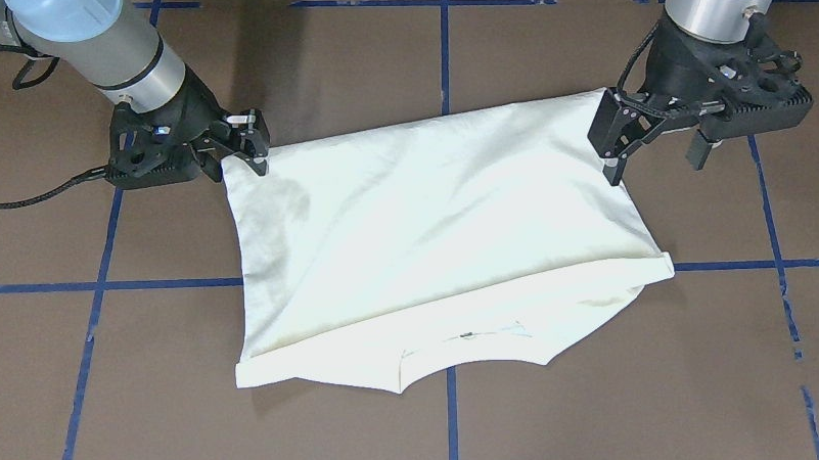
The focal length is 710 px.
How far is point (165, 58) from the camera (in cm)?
65.7
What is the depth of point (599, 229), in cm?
84.4
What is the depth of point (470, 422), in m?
0.765
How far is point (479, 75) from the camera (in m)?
0.955
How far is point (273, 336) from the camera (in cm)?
77.1
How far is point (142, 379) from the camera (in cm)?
76.9
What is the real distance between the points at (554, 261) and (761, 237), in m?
0.264
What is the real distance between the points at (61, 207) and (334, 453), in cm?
44.5
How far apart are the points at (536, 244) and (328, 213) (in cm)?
25.1
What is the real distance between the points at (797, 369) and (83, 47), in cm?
79.3
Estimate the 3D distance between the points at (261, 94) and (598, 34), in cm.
46.4
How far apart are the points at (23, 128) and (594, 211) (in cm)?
72.0
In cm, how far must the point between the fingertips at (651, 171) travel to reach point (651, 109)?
9.8
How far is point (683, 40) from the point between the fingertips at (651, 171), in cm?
17.2
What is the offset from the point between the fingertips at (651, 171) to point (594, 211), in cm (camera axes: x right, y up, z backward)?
-3.2, -4.5, -16.8
